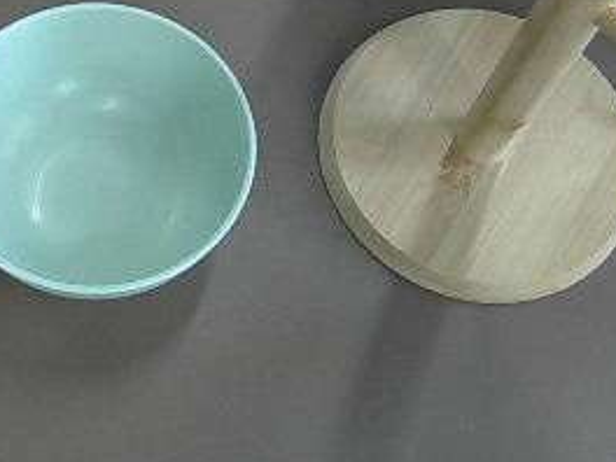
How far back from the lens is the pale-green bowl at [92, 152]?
Measured from the camera, the pale-green bowl at [92, 152] is 19.1 in away.
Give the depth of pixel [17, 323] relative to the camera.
From the lens, pixel [17, 323] is about 18.3 in away.
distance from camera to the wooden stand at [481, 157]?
The distance from the camera to the wooden stand at [481, 157] is 20.0 in.
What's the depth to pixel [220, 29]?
The distance between the lens and pixel [220, 29] is 21.1 in.
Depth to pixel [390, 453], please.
The picture puts pixel [390, 453] at a depth of 18.6 in.
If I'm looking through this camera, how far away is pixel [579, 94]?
Seen from the camera, pixel [579, 94] lies at a depth of 21.2 in.
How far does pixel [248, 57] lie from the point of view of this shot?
The camera is separated from pixel [248, 57] by 20.9 in.
